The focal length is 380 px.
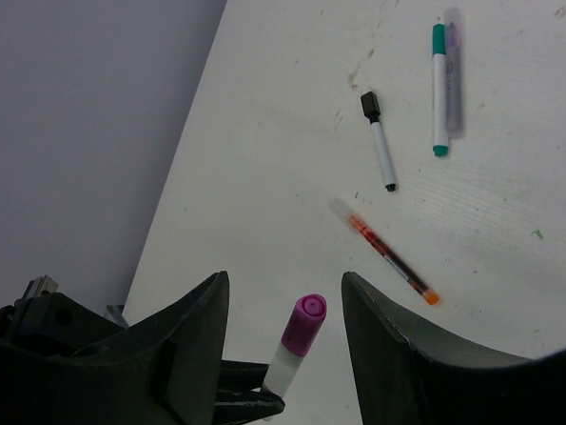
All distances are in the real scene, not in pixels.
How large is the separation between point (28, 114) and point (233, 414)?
51.3 cm

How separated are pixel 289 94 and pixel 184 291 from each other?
314 millimetres

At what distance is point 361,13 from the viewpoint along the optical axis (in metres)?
0.41

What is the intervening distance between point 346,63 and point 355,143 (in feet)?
0.31

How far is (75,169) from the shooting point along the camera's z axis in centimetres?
57.0

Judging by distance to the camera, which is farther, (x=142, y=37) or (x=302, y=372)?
(x=142, y=37)

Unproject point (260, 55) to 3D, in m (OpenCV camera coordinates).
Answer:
(-0.031, -0.214, 0.516)

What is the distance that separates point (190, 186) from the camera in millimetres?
578

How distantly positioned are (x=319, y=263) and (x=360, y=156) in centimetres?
11.8

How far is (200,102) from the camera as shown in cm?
59.7

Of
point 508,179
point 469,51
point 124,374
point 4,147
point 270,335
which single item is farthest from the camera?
point 4,147

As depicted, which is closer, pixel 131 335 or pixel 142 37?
pixel 131 335

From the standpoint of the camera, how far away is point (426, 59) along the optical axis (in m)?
0.35

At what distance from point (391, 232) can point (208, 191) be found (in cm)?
29.2

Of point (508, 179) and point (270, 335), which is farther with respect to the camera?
point (270, 335)

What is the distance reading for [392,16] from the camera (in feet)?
1.25

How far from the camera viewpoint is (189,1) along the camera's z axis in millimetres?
598

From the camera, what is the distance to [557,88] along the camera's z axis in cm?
27.5

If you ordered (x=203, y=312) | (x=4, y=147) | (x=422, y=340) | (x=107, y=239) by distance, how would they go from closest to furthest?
(x=422, y=340) → (x=203, y=312) → (x=4, y=147) → (x=107, y=239)

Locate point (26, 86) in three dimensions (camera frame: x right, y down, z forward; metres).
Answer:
(-0.340, -0.167, 0.497)

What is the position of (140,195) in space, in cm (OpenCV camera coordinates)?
(-24.7, -2.9, 65.1)

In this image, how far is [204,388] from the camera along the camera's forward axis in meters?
0.10

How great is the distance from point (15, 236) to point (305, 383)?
0.47m
